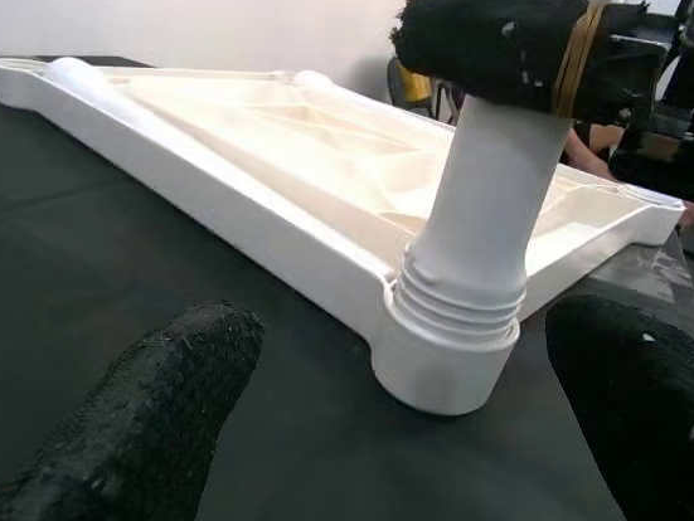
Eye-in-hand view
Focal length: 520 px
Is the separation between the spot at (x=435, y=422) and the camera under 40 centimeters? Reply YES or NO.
YES
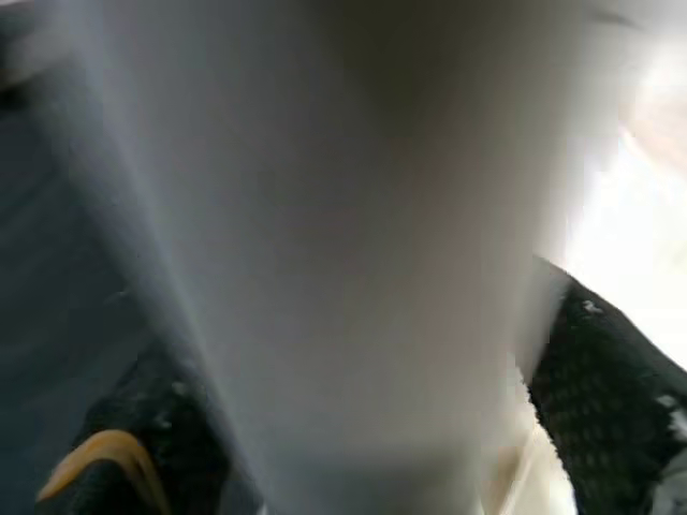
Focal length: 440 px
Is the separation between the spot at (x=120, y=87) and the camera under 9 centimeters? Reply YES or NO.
YES
